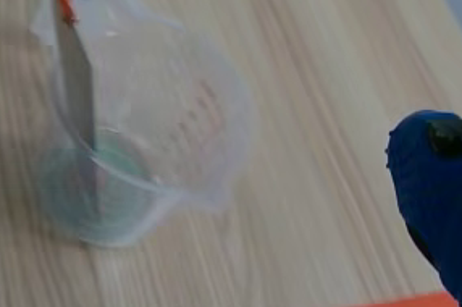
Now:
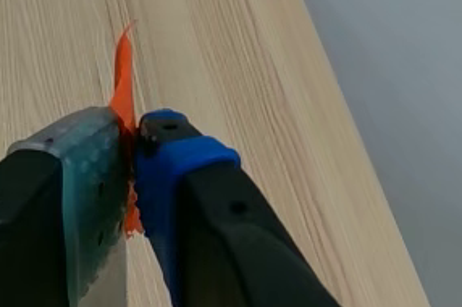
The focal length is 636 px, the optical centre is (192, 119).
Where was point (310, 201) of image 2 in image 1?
[402, 28]
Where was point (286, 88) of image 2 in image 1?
out of view
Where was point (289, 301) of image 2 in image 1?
on the gripper
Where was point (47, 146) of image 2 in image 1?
on the gripper
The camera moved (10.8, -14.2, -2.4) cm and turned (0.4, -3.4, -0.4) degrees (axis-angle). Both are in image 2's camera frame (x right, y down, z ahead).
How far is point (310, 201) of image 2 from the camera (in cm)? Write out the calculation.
In image 1: (402, 28)
Lens distortion: small
Without the rotation = (402, 28) rotated by (-0.4, 3.4, 0.4) degrees = (445, 32)
Parallax in y = 32 − 201 = -169 px
Pixels from centre = 32 − 119 = -87 px
Depth = (focal length × move down − pixels from centre × move ahead) ÷ parallax = (636 × (-14.2) − (-87) × (-2.4)) ÷ (-169) = (-9031.2 − 208.8) ÷ (-169) = -9240 ÷ (-169) = 54.7 cm
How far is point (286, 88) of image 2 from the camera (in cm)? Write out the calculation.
In image 1: out of view, so can't triangulate
Estimated depth ≈ 61.2 cm
